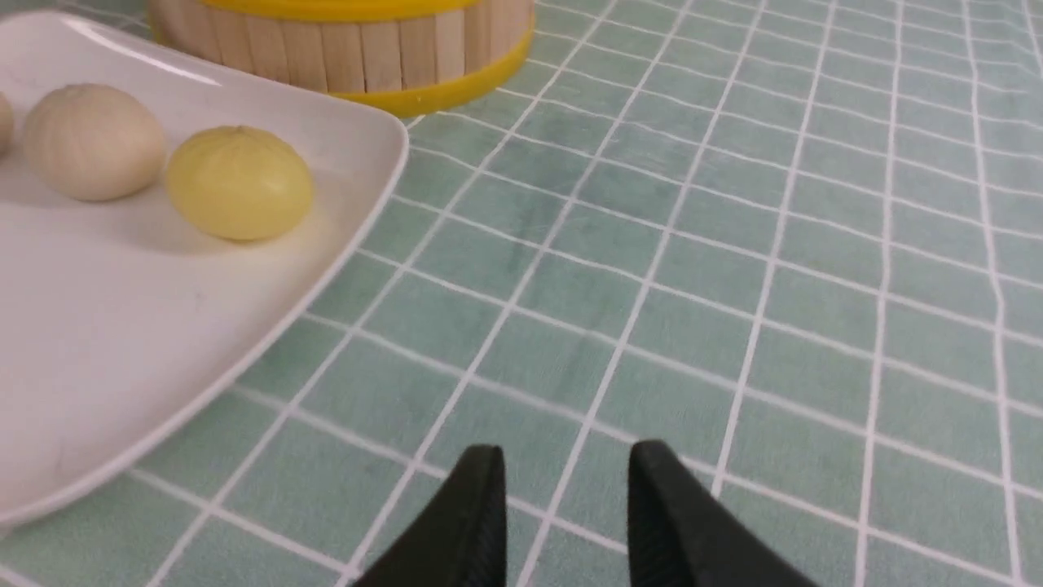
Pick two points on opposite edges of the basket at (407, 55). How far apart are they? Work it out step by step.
True size: about 17.3 cm
Edges: (204, 58), (524, 58)
Apparent size = 524 - 204 = 320 px
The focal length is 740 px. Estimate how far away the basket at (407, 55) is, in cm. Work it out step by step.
Depth = focal length * true size / apparent size = 740 * 17.3 / 320 = 40.0 cm
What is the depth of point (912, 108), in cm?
45.0
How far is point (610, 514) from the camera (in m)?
0.239
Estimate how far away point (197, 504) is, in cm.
23.0
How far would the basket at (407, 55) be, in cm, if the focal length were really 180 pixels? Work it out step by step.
Depth = focal length * true size / apparent size = 180 * 17.3 / 320 = 9.7 cm
